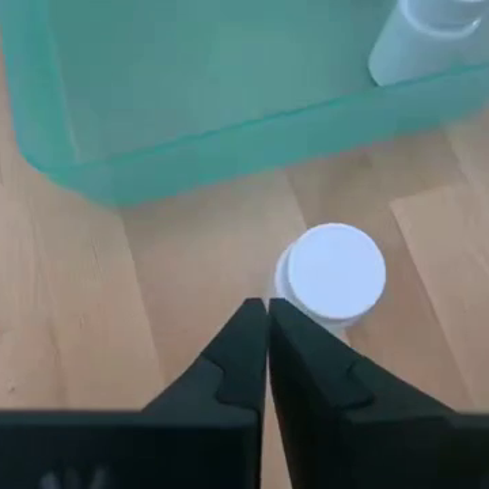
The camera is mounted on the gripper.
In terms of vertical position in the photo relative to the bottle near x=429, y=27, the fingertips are further down.
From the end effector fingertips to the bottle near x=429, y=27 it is 17.7 cm.
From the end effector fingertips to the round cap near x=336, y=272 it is 5.7 cm.
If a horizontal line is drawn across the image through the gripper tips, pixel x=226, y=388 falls below it.
